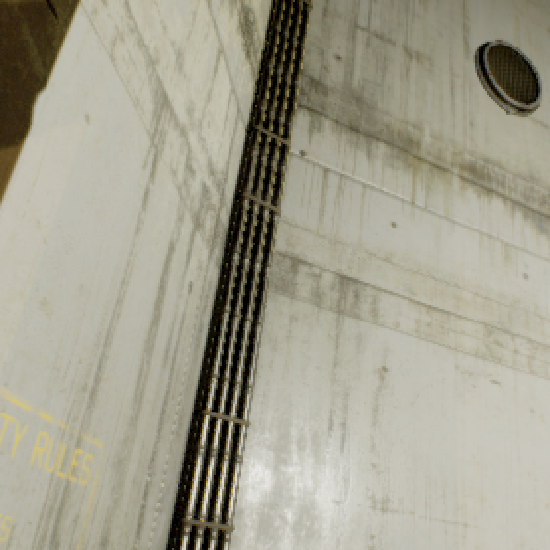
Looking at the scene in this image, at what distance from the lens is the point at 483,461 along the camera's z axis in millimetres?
4428

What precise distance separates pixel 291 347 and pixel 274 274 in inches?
19.6

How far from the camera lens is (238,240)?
4027mm

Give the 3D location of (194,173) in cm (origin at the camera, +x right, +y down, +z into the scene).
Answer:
(-42, -55, 341)

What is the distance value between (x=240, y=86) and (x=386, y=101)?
158 centimetres

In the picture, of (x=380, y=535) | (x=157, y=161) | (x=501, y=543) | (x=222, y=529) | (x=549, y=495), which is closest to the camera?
(x=157, y=161)

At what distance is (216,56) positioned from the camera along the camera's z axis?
12.0ft

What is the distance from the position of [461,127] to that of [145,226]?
12.3 ft

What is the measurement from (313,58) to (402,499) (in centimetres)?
336

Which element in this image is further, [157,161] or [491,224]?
[491,224]

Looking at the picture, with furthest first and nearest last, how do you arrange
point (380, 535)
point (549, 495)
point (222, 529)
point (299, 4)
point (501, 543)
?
1. point (299, 4)
2. point (549, 495)
3. point (501, 543)
4. point (380, 535)
5. point (222, 529)

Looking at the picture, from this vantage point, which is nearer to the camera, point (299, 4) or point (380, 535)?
point (380, 535)

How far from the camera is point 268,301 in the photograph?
13.4 ft

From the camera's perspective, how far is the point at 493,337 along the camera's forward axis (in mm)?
4877

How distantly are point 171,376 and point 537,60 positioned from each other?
5436 mm

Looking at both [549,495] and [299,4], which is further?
[299,4]

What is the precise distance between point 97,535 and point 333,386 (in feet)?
6.29

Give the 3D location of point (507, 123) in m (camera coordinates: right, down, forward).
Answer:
(2.23, -1.45, 5.90)

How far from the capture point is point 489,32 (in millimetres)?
6298

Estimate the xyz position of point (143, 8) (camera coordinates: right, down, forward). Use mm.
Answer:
(-547, -1122, 2647)

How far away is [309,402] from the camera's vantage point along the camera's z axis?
13.1 ft

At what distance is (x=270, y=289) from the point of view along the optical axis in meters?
4.13

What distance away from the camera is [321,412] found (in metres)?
4.00
